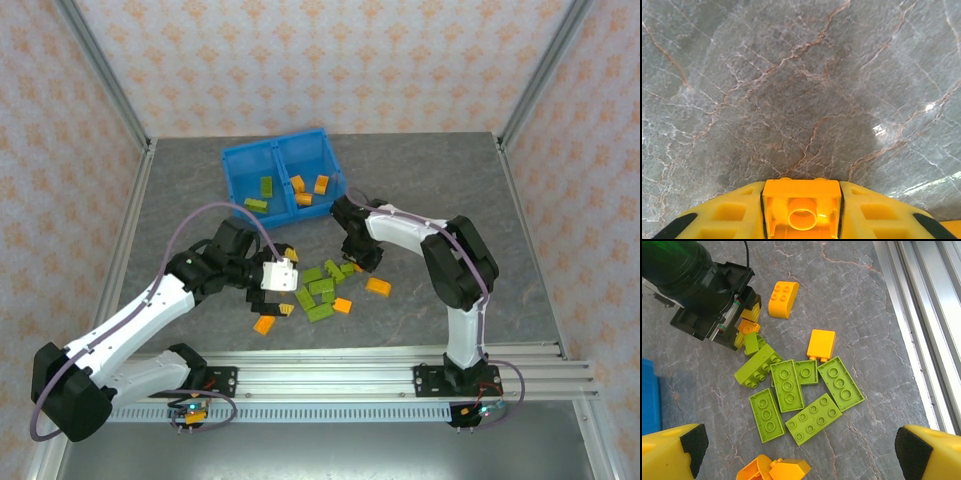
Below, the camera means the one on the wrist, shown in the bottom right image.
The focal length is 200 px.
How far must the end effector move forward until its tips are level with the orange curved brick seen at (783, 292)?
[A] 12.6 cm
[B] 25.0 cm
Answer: B
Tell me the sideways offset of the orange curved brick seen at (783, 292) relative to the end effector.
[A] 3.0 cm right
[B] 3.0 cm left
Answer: B
